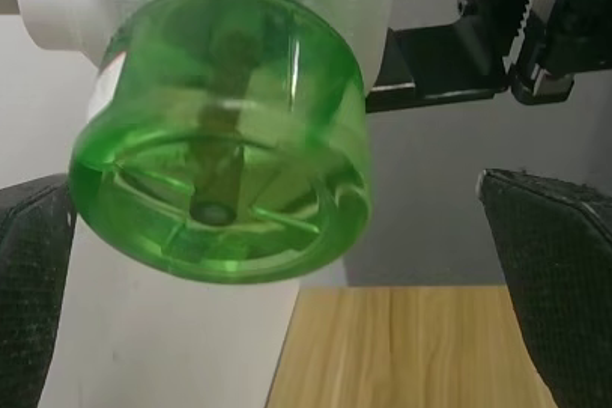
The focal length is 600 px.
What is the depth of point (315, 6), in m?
0.10
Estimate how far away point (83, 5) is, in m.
0.10
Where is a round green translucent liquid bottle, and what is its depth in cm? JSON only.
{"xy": [218, 169], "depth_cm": 8.2}
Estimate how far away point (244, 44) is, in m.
0.08
